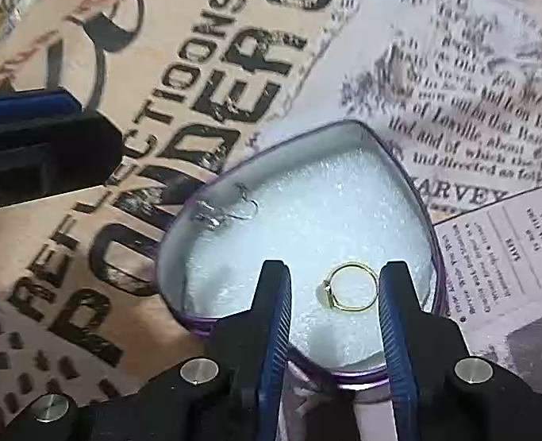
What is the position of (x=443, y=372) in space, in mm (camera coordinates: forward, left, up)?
(79, -29, -27)

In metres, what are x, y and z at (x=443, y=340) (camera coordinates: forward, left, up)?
(0.088, -0.032, -0.024)

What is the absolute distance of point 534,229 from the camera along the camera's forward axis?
0.18 meters

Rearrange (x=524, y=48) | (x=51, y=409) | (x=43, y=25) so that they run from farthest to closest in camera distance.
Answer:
(x=43, y=25) > (x=524, y=48) > (x=51, y=409)

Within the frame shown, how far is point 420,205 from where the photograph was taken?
16.0 cm

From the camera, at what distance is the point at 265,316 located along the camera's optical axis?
0.10 meters

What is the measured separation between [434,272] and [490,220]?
0.184 ft

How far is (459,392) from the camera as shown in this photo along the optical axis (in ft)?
0.24

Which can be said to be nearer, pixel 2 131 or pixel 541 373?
pixel 2 131

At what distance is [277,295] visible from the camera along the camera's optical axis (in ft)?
0.35

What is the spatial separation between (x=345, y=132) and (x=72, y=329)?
143 millimetres

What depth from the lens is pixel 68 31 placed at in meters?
0.28

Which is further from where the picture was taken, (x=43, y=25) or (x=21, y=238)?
(x=43, y=25)

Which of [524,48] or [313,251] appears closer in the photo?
[313,251]

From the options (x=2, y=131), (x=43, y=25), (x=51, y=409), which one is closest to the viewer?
(x=51, y=409)

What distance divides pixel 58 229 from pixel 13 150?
0.441ft

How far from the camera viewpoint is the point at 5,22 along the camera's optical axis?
580 millimetres

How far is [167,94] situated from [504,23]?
194 mm

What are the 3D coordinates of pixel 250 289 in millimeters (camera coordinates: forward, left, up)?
(170, 7, -24)

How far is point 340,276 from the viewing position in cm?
16.7

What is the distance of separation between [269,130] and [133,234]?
0.253ft

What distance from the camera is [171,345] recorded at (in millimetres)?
190
